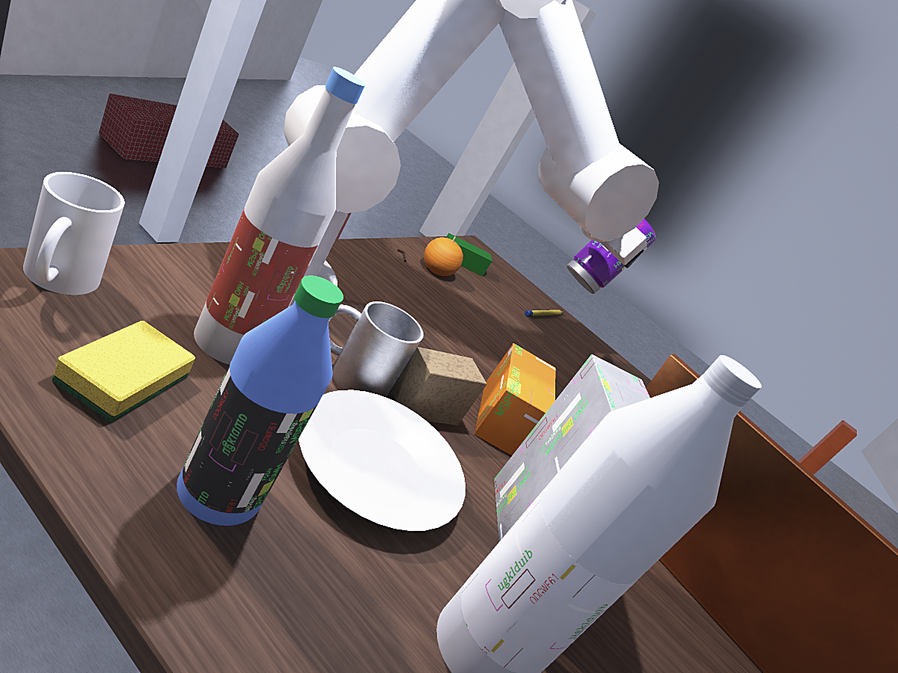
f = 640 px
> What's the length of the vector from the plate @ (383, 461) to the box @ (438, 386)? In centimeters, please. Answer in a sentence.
I get 11.1 cm.
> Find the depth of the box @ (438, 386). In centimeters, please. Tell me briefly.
71.0 cm, roughly.
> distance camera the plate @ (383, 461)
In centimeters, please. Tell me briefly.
Maybe 64.3 cm.
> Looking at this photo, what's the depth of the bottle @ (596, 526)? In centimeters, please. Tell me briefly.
Looks like 41.1 cm.
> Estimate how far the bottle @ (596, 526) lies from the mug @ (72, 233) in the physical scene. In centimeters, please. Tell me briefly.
Around 51.1 cm.
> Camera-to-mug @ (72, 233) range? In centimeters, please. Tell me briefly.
Estimated at 57.4 cm.
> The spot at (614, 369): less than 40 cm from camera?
No
